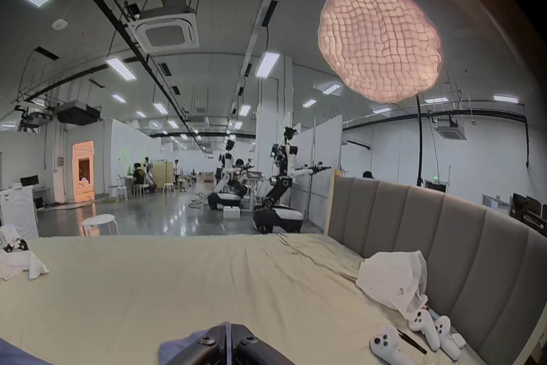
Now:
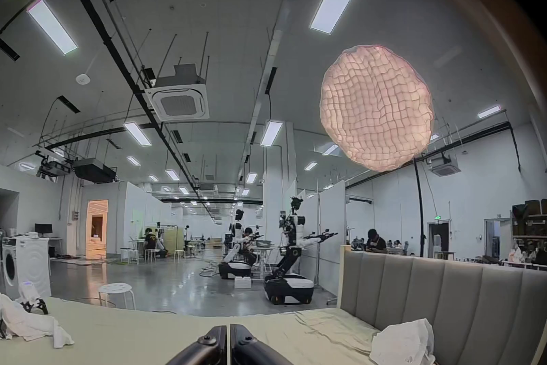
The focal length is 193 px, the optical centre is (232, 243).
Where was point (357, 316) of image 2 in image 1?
[344, 243]
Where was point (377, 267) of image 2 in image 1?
[368, 192]
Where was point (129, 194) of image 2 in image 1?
[115, 132]
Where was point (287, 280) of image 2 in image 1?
[276, 210]
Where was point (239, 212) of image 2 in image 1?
[230, 142]
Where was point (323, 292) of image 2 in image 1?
[312, 226]
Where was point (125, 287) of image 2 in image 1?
[109, 217]
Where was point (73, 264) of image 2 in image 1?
[62, 209]
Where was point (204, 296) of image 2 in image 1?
[194, 229]
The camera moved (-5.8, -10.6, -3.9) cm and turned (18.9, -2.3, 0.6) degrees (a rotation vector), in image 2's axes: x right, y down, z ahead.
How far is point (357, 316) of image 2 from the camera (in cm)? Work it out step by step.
In image 1: (344, 243)
Lens distortion: too large to triangulate
Estimated depth ≈ 83.0 cm
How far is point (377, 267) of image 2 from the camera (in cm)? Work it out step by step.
In image 1: (368, 192)
Lens distortion: too large to triangulate
Estimated depth ≈ 73.0 cm
